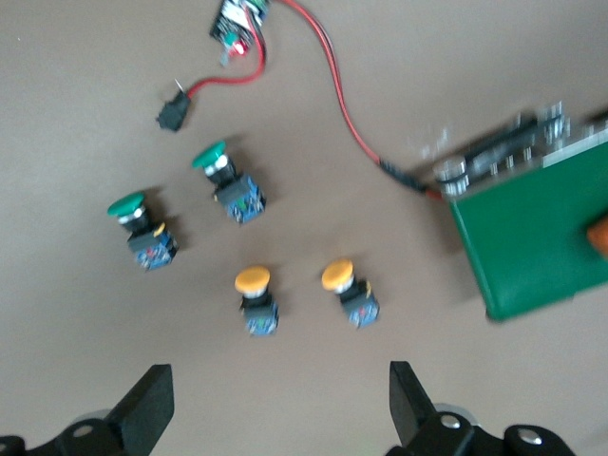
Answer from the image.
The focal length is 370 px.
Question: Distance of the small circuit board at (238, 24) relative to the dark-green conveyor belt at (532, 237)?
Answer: approx. 32.1 cm

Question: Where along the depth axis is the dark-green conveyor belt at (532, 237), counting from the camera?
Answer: approx. 33.2 cm

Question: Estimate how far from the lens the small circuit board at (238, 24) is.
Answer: approx. 31.2 cm

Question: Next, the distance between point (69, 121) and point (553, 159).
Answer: approx. 44.1 cm

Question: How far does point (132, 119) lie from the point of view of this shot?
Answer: approx. 35.6 cm

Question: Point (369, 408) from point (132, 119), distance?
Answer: approx. 48.2 cm

